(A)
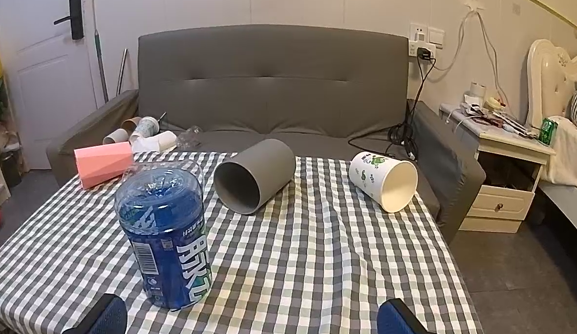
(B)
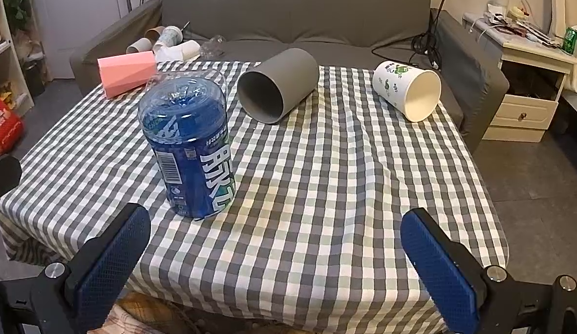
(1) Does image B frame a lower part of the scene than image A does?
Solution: yes
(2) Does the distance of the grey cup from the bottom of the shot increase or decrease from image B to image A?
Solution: decrease
